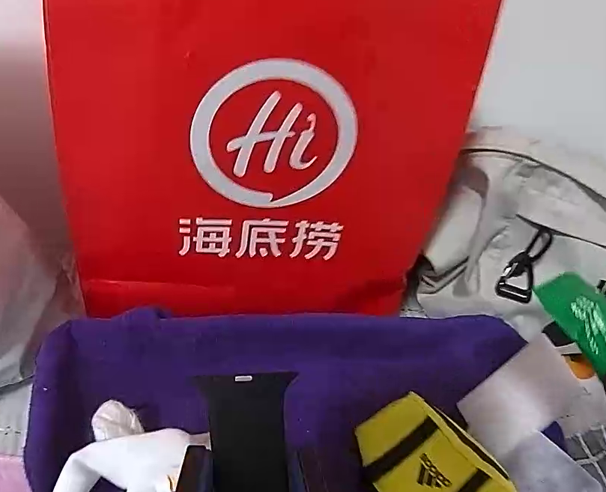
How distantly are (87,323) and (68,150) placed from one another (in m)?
0.11

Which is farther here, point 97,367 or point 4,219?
point 97,367

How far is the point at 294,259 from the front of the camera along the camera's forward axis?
0.29 meters

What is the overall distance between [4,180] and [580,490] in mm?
453

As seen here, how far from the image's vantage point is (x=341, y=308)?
321mm

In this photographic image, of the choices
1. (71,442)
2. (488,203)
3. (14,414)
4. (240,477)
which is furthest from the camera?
(488,203)

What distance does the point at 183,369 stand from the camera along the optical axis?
27.4cm

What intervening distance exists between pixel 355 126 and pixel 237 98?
0.06m

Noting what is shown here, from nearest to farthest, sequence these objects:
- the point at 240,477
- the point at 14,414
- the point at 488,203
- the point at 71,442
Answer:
the point at 240,477 < the point at 71,442 < the point at 14,414 < the point at 488,203

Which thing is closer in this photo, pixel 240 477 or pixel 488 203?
pixel 240 477

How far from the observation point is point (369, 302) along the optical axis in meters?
0.33

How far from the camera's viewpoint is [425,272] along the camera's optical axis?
14.57 inches

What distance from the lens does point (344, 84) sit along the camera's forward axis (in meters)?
0.22

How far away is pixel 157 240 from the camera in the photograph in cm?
26.0

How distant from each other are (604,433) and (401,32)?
0.36m

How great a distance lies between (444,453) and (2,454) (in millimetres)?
271

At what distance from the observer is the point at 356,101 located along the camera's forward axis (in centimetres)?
23.1

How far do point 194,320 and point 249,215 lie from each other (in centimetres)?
7.6

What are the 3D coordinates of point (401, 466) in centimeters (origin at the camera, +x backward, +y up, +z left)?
(-24.0, -12.4, -6.0)

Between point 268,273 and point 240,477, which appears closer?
point 240,477

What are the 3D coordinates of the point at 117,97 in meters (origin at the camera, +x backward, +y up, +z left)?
(-0.204, 0.076, 0.086)

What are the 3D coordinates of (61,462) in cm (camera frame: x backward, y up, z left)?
(-19.4, -10.7, 12.4)

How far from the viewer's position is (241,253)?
275 millimetres
